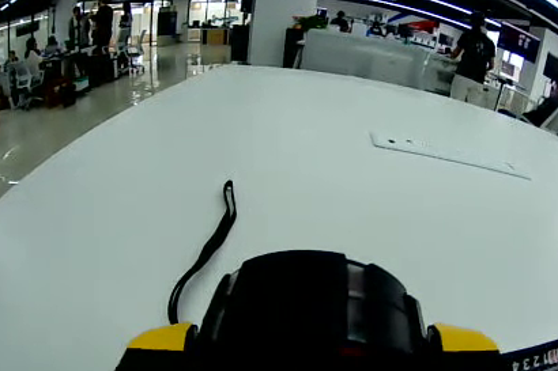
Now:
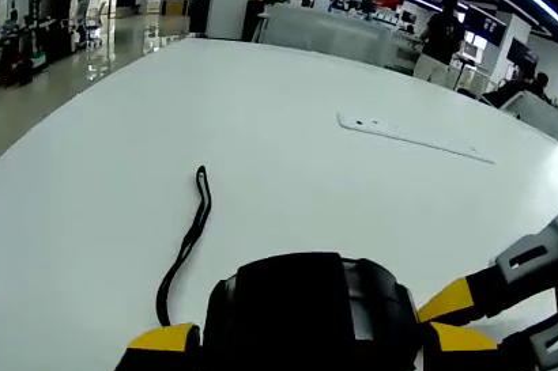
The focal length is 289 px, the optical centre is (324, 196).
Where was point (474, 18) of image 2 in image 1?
[508, 35]
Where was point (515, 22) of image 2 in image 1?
[548, 36]
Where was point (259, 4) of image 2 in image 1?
[298, 32]
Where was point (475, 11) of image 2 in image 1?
[509, 28]
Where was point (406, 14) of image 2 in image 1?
[443, 36]
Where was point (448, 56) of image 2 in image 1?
[481, 75]
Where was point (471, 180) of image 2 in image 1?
[506, 195]
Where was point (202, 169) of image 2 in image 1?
[229, 183]
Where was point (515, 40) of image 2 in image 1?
[550, 55]
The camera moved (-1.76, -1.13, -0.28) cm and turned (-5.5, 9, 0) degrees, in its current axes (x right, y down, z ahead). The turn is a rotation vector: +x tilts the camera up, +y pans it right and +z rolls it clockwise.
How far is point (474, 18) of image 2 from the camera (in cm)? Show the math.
Same point in image 1: (508, 35)
Lens distortion: too large to triangulate
Depth by eye ≈ 272.1 cm
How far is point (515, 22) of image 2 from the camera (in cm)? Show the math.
Same point in image 1: (548, 36)
Lens distortion: too large to triangulate
Depth by eye ≈ 448.2 cm
